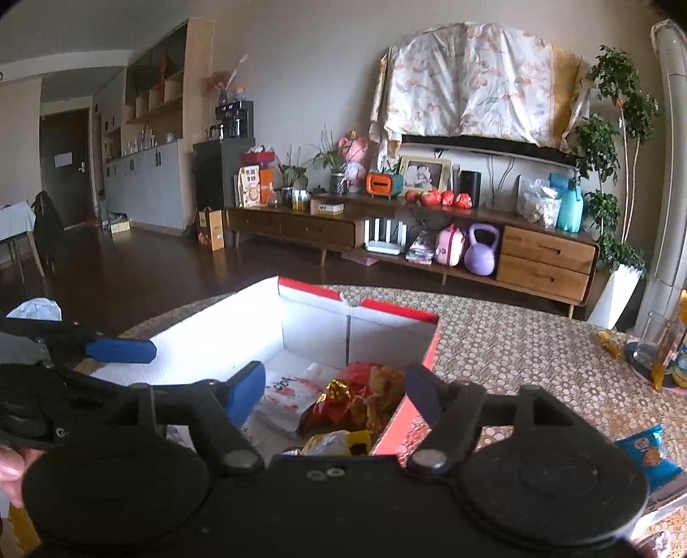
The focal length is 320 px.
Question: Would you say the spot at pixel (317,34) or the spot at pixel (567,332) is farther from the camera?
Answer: Depth comparison of the spot at pixel (317,34) and the spot at pixel (567,332): the farther is the spot at pixel (317,34).

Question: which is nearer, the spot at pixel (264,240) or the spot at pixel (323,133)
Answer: Looking at the spot at pixel (264,240) and the spot at pixel (323,133), what sits nearer the lens is the spot at pixel (323,133).

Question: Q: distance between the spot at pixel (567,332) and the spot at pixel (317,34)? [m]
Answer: The spot at pixel (567,332) and the spot at pixel (317,34) sit about 2.39 metres from each other.

